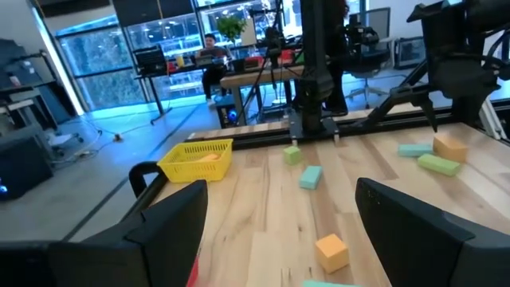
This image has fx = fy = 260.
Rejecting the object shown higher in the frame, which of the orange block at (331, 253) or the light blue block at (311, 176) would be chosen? the orange block
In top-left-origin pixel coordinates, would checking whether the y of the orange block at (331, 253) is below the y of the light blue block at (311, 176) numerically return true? no
